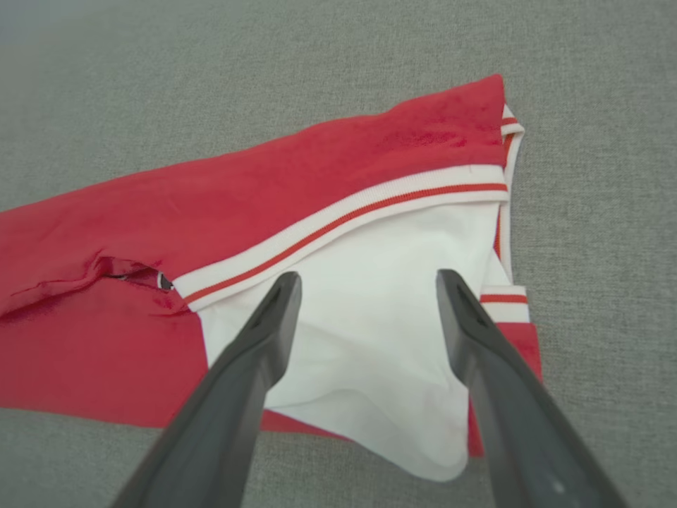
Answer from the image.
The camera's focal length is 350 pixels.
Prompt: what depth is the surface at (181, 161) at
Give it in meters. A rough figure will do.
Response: Approximately 0.23 meters.

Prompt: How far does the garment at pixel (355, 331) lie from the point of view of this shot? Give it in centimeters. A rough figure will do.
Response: Roughly 15 centimeters.

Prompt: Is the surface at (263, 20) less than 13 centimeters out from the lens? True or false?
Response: False.

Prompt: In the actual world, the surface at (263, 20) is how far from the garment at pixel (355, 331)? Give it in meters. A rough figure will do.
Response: 0.26 meters

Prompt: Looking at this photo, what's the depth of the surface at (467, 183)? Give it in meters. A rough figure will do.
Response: About 0.15 meters.

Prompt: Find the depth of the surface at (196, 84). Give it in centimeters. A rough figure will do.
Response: About 26 centimeters from the camera.

